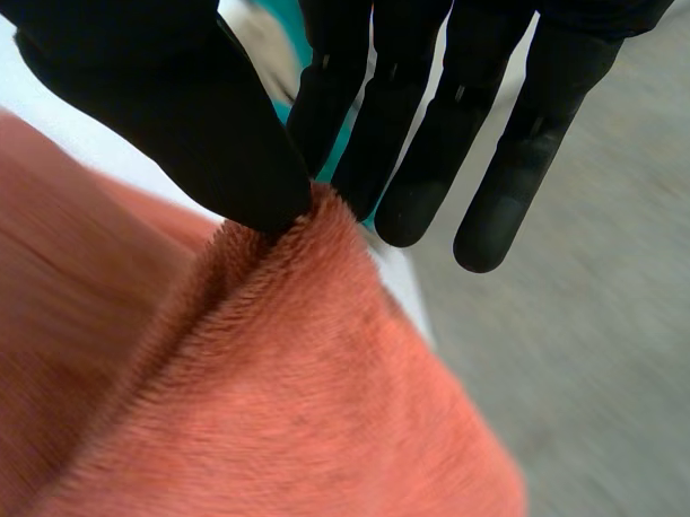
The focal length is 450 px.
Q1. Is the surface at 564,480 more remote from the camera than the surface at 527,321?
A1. No

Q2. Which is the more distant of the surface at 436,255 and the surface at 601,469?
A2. The surface at 436,255

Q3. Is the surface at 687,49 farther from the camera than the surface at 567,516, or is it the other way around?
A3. The surface at 687,49

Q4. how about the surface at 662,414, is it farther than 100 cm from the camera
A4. No

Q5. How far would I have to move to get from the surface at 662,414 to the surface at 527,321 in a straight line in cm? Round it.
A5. 20 cm

